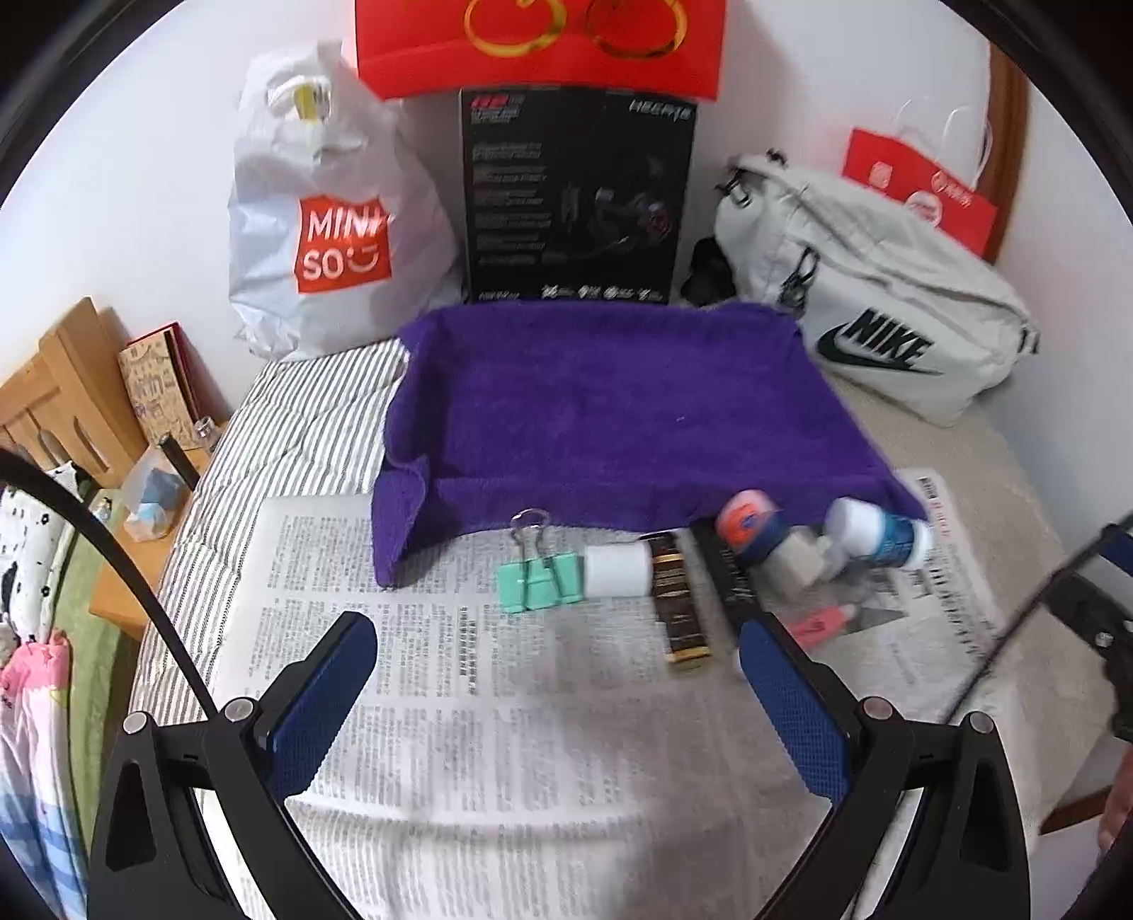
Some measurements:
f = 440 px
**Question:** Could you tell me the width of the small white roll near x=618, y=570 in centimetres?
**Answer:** Approximately 3.5 cm.

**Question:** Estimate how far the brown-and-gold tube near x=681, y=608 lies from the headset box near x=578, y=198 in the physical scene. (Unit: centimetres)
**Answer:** Approximately 35.2 cm.

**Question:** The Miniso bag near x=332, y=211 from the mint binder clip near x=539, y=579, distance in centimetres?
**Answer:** Approximately 31.7 cm.

